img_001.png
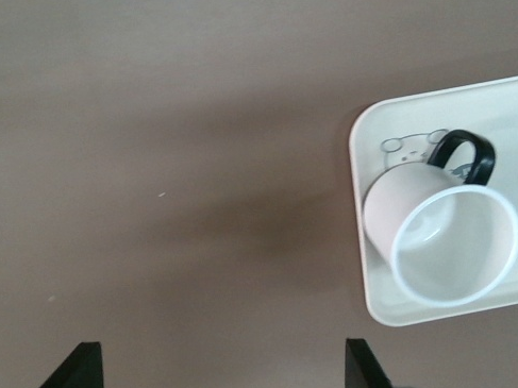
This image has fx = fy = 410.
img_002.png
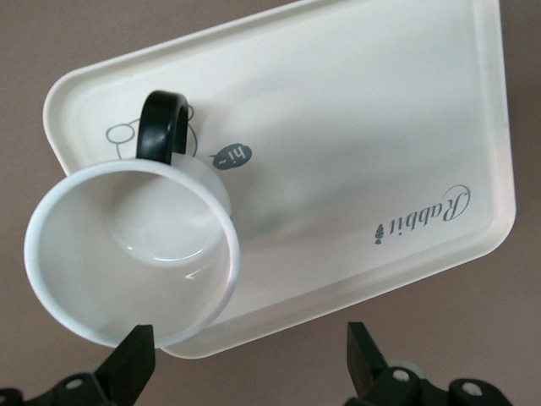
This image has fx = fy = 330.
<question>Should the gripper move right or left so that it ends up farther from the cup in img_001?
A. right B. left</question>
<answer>B</answer>
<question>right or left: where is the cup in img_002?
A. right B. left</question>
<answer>B</answer>
